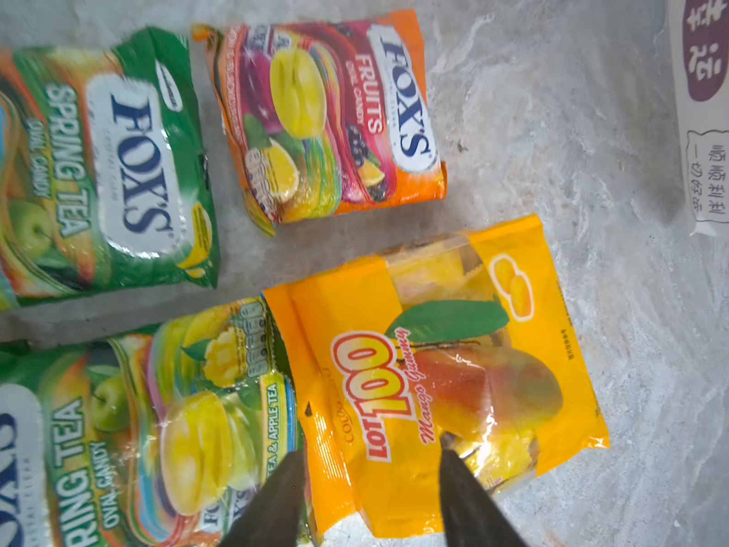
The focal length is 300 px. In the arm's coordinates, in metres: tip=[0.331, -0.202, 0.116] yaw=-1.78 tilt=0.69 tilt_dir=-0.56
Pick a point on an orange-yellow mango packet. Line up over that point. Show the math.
Orange-yellow mango packet: pixel (446, 378)
Going straight down, the gripper lands at: (335, 422)
Offset right in the picture ≈ 0.047 m
Offset up in the picture ≈ 0.020 m
Picture right, in the arm's axes = (cos(yaw), sin(yaw)) = (cos(-1.78), sin(-1.78)) = (-0.208, -0.978)
Picture up, in the arm's axes = (-sin(yaw), cos(yaw)) = (0.978, -0.208)
Move = offset right × picture right + offset up × picture up = 0.047 × (-0.208, -0.978) + 0.020 × (0.978, -0.208) = (0.010, -0.050) m
New position = tip + move = (0.331, -0.202) + (0.010, -0.050) = (0.341, -0.252) m
Length of the move = √(0.010² + (-0.050)²) = 0.051 m
Lined up before the move (within 0.02 m)? 0.051 ≥ 0.02, so no
